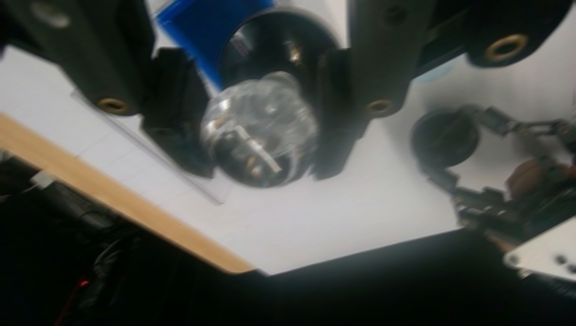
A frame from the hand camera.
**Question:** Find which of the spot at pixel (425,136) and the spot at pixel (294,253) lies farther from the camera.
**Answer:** the spot at pixel (294,253)

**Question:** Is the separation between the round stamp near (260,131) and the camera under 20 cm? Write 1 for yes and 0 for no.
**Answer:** 1

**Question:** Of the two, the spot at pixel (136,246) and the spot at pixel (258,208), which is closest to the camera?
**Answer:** the spot at pixel (258,208)

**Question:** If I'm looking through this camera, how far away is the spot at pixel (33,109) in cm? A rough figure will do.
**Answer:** roughly 31 cm

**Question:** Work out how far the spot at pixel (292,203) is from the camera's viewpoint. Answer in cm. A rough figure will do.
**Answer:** roughly 41 cm

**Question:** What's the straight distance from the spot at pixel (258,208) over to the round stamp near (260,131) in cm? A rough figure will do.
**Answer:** roughly 35 cm

